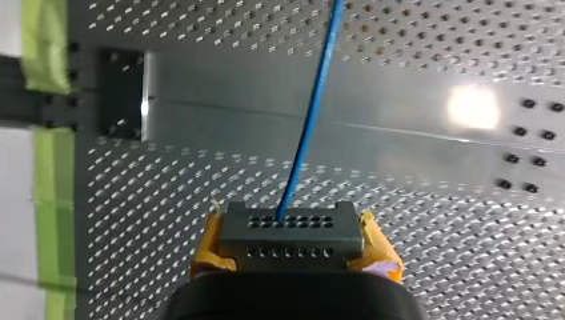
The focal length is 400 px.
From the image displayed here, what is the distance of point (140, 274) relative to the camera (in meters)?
0.51

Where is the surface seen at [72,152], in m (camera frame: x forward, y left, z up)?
(0.478, 0.251, 0.022)

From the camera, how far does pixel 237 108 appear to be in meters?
0.45

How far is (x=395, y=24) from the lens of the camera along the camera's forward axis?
41.7cm

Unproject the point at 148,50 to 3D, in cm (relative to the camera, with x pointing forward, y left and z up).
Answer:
(44.1, 14.9, 13.3)

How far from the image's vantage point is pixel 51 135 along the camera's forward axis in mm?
474

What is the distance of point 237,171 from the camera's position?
47.1cm

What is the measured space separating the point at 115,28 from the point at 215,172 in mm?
190

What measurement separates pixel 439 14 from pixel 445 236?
0.811 feet

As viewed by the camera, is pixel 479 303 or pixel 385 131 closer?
pixel 385 131

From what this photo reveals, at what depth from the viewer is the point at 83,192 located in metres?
0.49

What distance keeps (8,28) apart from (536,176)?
60.7 centimetres

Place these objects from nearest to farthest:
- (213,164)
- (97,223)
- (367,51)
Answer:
1. (367,51)
2. (213,164)
3. (97,223)

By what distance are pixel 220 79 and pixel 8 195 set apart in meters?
0.31

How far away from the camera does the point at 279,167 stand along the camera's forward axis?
1.528 ft

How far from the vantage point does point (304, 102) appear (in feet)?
1.46

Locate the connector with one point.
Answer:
(291, 231)

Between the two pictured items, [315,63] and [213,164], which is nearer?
[315,63]
